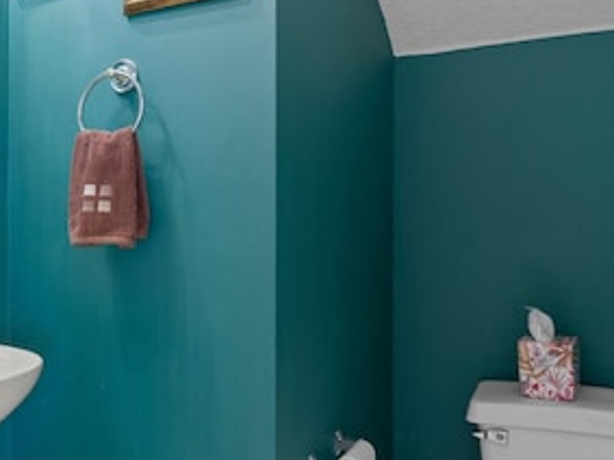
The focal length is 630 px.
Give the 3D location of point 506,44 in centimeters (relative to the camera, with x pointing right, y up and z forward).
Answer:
(53, 51, 177)

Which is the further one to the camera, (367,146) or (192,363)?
(367,146)

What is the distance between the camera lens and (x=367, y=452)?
1447mm

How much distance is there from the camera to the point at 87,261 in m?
1.35

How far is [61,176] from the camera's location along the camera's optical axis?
1.38 metres

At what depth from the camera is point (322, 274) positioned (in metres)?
1.39

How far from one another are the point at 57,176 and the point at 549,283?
1285 millimetres

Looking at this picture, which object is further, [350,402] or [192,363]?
[350,402]

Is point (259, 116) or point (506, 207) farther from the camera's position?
point (506, 207)

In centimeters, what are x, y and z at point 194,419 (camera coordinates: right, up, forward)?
(-23, -37, 126)

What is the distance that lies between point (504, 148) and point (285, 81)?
826 millimetres

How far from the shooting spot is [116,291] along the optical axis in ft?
4.35

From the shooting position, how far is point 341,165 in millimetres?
1500

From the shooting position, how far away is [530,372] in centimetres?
161

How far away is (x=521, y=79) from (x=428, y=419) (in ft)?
3.21

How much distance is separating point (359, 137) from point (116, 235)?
695 mm

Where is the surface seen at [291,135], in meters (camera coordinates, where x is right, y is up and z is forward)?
(-0.03, 0.19, 1.24)

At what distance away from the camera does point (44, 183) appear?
1.40 m

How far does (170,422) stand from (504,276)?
0.99 metres

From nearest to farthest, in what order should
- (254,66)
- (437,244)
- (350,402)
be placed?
(254,66)
(350,402)
(437,244)

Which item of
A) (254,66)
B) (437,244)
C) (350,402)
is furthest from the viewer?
(437,244)

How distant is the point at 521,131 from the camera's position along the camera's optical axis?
5.83 ft
